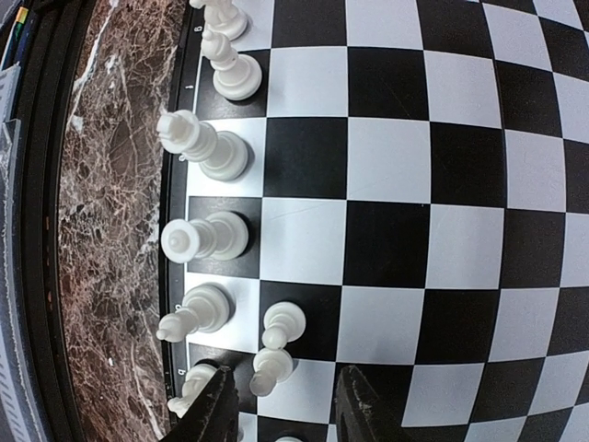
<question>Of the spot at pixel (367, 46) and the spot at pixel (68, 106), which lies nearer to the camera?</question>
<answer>The spot at pixel (367, 46).</answer>
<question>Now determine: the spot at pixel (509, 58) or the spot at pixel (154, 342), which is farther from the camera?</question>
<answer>The spot at pixel (154, 342).</answer>
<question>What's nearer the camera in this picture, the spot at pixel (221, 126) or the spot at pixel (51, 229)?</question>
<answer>The spot at pixel (221, 126).</answer>
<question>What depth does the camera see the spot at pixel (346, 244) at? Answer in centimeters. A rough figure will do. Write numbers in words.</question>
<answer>Eleven centimetres.</answer>
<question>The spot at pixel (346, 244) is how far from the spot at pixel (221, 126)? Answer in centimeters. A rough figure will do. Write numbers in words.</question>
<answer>Seven centimetres.</answer>
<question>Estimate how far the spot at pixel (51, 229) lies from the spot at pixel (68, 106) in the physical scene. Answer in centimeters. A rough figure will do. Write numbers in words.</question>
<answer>Eight centimetres.</answer>
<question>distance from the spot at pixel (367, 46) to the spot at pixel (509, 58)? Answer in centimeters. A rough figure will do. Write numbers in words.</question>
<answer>Six centimetres.</answer>
